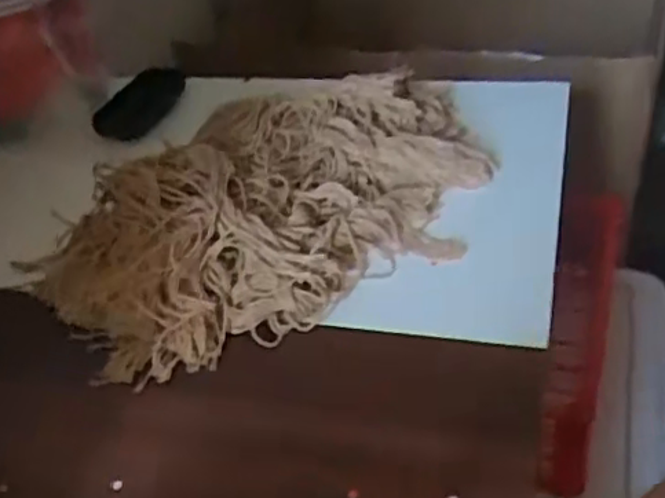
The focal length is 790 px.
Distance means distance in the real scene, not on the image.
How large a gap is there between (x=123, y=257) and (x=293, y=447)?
0.20m

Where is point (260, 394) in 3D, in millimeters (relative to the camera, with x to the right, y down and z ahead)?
(-44, 90, 485)

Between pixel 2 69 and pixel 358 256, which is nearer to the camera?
pixel 358 256

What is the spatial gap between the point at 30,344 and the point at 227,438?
0.17m

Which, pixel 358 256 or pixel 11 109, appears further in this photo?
pixel 11 109

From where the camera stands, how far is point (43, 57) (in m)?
0.69

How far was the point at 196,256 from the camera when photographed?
0.54m

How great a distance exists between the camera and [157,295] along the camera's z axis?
51.9 cm

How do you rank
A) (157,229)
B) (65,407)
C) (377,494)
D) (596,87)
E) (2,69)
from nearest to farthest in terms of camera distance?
(377,494), (65,407), (157,229), (2,69), (596,87)

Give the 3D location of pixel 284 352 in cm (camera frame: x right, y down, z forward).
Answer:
(-3.1, 6.7, 51.0)

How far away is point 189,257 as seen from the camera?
534 mm

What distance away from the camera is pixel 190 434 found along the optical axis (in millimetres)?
467

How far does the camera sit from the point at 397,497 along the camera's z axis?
1.371ft

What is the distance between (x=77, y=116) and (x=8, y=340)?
0.939 feet

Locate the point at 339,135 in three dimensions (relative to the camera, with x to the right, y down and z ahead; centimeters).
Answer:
(0.6, -9.5, 65.6)

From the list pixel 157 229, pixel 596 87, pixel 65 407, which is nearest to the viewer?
pixel 65 407

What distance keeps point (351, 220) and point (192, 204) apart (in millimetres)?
117

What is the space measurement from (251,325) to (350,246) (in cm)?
10.1

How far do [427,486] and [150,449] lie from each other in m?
0.16

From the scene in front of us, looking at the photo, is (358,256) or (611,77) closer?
(358,256)

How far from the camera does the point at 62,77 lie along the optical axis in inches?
28.37

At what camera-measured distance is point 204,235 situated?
539 mm

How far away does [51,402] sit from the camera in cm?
50.0
